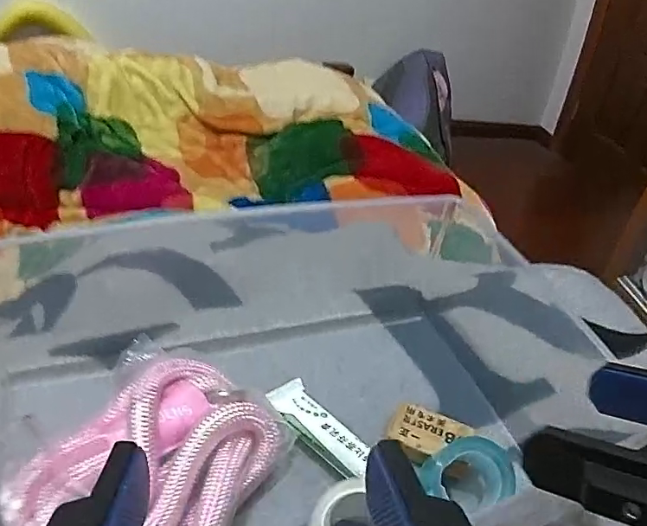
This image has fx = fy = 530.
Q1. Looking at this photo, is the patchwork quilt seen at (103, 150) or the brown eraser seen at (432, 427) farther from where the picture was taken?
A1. the patchwork quilt

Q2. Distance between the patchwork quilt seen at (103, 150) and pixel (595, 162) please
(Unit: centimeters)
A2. 217.0 centimetres

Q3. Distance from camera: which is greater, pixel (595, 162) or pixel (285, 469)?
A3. pixel (595, 162)

